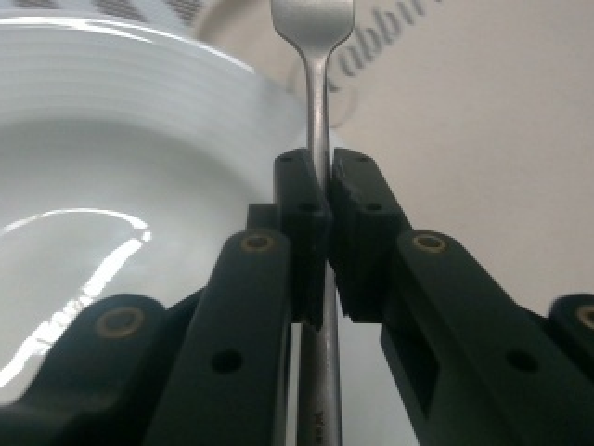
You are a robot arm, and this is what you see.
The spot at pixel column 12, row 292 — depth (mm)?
~131 mm
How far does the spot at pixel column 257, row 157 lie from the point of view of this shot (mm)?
~134 mm
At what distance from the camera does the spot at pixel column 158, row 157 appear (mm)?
~135 mm
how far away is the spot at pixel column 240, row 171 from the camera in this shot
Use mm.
~134 mm
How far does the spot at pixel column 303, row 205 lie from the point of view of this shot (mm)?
~86 mm
